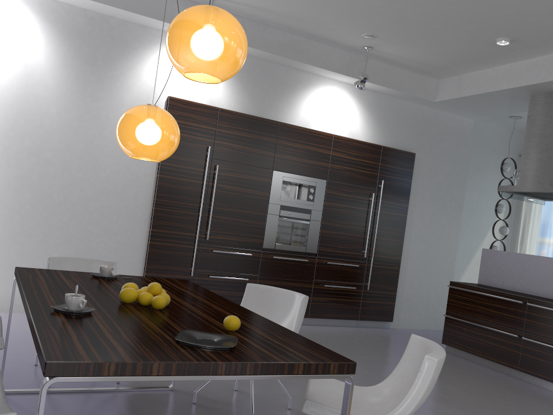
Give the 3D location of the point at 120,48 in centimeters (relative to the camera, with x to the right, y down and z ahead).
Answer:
(-167, -170, 597)

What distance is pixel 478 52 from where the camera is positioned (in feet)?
20.9

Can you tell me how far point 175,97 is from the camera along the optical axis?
20.4 ft

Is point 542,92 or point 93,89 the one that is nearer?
point 93,89

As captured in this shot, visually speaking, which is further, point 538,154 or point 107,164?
point 538,154

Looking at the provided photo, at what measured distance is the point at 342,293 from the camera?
7352 millimetres

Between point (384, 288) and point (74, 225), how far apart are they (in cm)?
418

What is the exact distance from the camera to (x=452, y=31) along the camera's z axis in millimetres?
5853

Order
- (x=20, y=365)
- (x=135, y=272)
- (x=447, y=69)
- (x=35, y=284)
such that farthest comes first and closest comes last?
(x=447, y=69) > (x=135, y=272) > (x=20, y=365) > (x=35, y=284)

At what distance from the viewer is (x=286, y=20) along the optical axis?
6.17m

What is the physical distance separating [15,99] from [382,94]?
4.58 meters

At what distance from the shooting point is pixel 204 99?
21.1ft

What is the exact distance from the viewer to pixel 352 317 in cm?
745

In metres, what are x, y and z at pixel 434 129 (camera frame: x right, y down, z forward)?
(2.28, -1.12, 8.05)

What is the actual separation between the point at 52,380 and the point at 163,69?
5.05m

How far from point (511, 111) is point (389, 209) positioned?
212 cm

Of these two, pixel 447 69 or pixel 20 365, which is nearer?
pixel 20 365

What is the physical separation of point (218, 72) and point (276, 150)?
4.46m

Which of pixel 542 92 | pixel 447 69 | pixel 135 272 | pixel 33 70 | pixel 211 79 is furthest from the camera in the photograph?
pixel 447 69

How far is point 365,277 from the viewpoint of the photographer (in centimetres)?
752

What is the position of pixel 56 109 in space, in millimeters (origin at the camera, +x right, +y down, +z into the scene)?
(-2258, -1002, 5690)

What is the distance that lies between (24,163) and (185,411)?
3.34 m

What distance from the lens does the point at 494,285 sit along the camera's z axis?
668 cm
